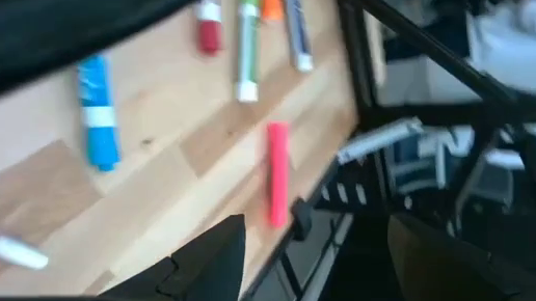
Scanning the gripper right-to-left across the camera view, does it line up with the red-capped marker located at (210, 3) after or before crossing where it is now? After.
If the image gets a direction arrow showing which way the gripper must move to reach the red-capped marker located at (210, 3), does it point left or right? Left.
